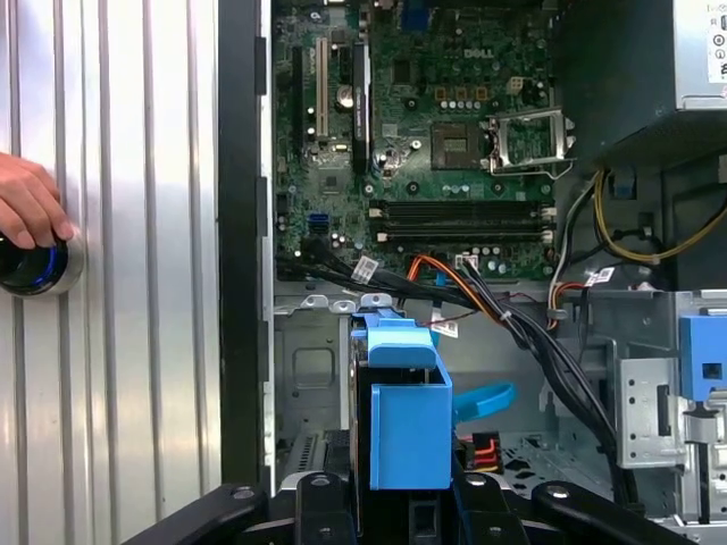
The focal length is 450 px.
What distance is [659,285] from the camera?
0.393m

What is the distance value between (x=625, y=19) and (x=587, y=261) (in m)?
0.193

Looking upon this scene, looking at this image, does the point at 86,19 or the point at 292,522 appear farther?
the point at 86,19

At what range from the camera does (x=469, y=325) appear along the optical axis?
0.411m

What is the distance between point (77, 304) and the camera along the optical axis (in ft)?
1.316

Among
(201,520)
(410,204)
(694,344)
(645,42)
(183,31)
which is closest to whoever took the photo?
(201,520)

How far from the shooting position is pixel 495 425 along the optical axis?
0.409 metres

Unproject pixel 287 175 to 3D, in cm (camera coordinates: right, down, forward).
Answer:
(-6.3, -8.8, 38.9)

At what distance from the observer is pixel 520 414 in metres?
0.410

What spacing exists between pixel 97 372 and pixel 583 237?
454 millimetres

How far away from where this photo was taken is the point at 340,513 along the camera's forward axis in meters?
0.097

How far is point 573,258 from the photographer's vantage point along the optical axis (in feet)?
1.333

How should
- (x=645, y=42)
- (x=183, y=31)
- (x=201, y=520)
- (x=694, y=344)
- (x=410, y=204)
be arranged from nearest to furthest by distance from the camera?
(x=201, y=520) < (x=694, y=344) < (x=645, y=42) < (x=410, y=204) < (x=183, y=31)

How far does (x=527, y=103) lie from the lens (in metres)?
0.397

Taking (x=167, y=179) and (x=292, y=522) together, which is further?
(x=167, y=179)

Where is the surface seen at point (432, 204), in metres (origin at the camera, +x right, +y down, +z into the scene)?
(0.061, -0.063, 0.388)

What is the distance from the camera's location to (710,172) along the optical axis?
0.352 meters

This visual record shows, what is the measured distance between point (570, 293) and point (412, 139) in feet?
0.608

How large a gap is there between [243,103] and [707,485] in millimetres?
333

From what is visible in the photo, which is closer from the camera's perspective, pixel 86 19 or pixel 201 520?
pixel 201 520

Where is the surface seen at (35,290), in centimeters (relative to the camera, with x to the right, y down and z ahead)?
(-27.5, 1.0, 37.7)

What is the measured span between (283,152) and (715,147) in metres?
0.332

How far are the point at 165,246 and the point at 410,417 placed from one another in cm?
35.8
